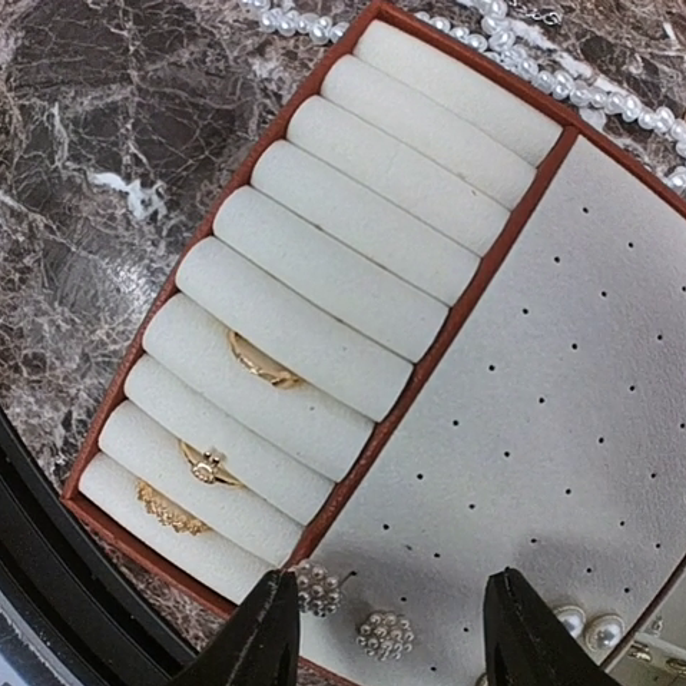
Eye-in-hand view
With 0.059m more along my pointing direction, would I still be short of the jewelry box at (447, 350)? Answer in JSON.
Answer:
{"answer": false}
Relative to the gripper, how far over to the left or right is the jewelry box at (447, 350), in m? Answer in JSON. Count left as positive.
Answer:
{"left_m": -0.012}
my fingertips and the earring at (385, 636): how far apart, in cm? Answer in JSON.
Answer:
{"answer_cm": 2.2}
